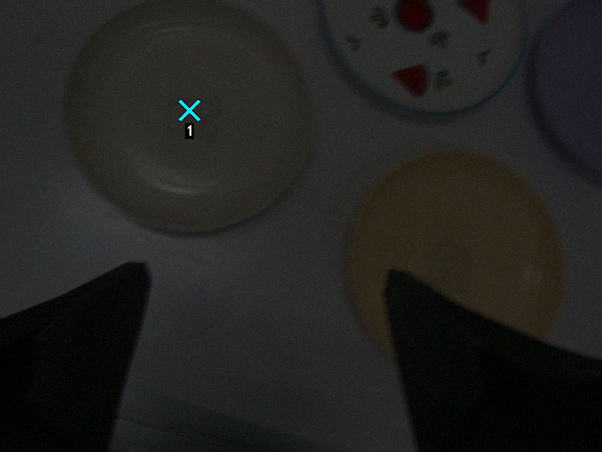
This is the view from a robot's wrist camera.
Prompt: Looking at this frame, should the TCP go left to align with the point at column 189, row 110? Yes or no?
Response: Yes

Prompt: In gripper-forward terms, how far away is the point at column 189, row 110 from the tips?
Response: It's 23 cm.

